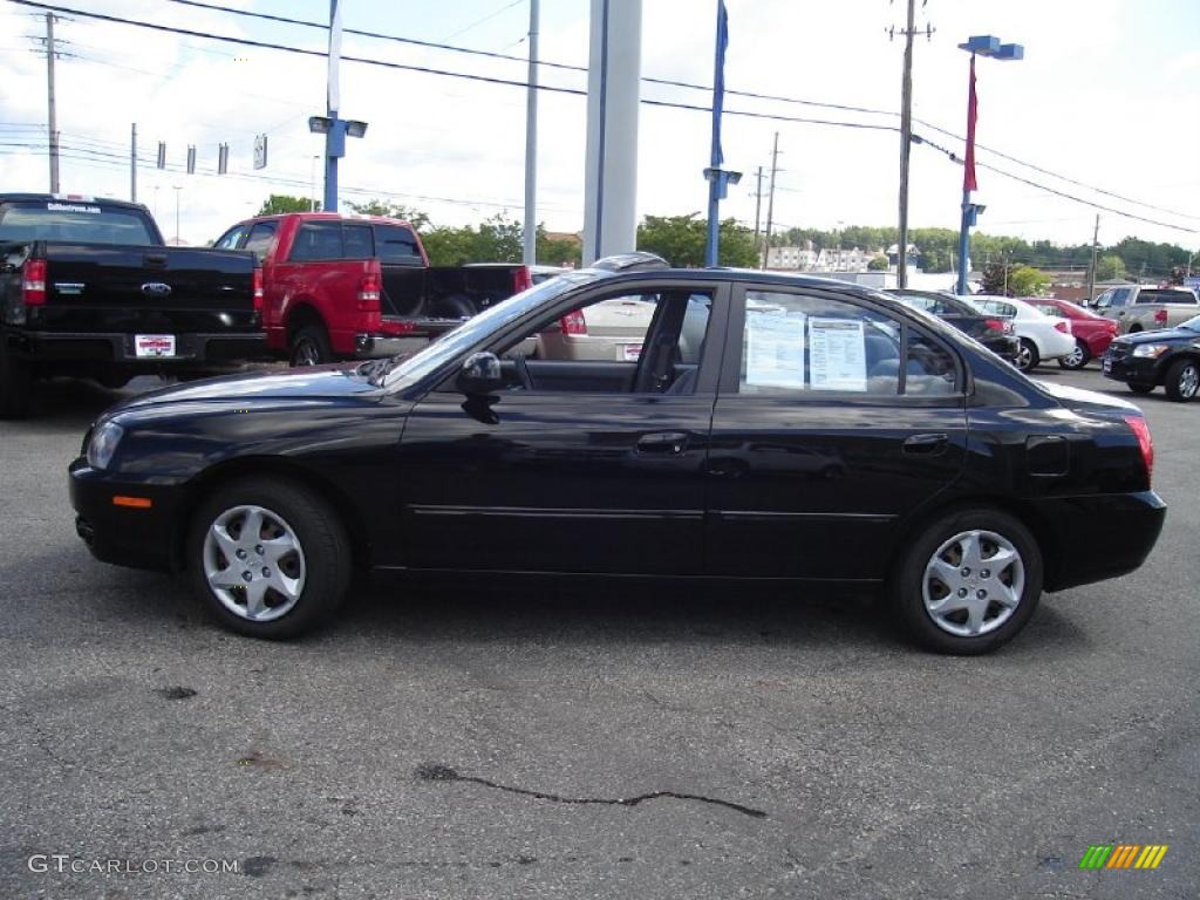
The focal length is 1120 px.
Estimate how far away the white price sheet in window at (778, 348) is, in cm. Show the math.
Opposite edges: (775, 308), (775, 388)
Physical span ≈ 34.2 cm
Span in the image = 388 - 308 = 80 px
Depth = focal length · physical span / span in the image = 1120 · 34.2 / 80 = 478.8 cm
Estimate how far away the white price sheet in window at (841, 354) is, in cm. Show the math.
Opposite edges: (837, 319), (837, 391)
Physical span ≈ 31.1 cm
Span in the image = 391 - 319 = 72 px
Depth = focal length · physical span / span in the image = 1120 · 31.1 / 72 = 483.8 cm
